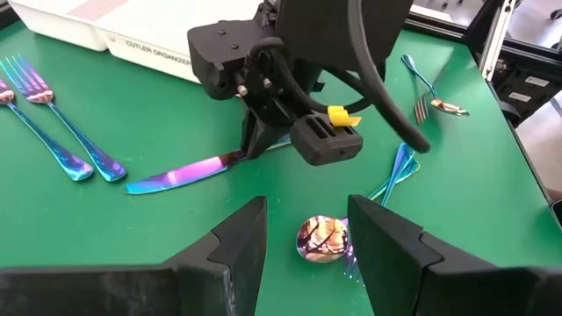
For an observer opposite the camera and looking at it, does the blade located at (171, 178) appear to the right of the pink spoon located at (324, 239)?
Yes
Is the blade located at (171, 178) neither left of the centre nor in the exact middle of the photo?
No
